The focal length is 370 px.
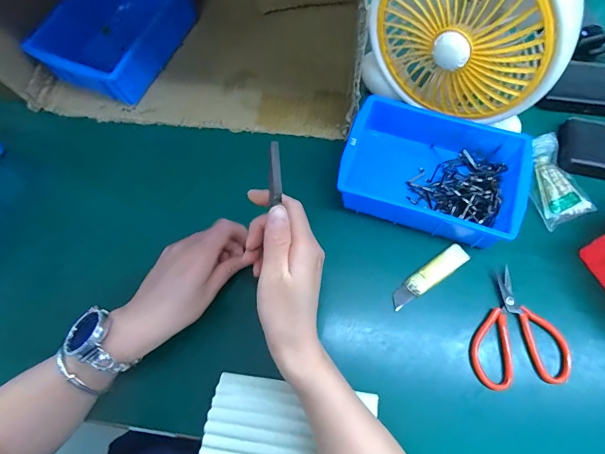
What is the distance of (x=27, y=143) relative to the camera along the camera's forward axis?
54.1cm

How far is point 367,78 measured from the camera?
18.65 inches

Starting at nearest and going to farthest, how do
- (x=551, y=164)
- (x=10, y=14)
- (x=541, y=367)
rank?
(x=541, y=367) < (x=551, y=164) < (x=10, y=14)

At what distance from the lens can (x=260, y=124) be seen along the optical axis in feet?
1.66

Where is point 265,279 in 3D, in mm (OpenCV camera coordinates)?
(-27, 41, 288)

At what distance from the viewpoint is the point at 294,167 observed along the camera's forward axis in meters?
0.47

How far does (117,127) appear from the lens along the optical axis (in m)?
0.53

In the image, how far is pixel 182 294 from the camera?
364 mm

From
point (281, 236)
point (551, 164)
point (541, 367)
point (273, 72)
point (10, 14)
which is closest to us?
point (281, 236)

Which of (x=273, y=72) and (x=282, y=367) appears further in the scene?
(x=273, y=72)

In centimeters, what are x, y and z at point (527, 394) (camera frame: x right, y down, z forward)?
(23.7, 17.6, 36.2)

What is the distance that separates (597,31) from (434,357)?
1.735 feet

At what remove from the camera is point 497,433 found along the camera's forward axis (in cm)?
35.3

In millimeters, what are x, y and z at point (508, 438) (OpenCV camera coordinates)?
(209, 213, 351)

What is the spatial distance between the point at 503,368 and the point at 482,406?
46 mm

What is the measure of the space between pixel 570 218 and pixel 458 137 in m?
0.17

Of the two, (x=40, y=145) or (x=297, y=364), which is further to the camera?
(x=40, y=145)

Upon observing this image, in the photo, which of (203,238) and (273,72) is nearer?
(203,238)

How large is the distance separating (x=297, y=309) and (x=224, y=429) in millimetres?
177

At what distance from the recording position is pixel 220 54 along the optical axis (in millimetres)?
549

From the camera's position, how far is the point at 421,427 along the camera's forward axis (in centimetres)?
36.3

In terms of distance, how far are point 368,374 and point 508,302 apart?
0.579ft

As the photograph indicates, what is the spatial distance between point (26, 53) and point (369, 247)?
1.650 feet
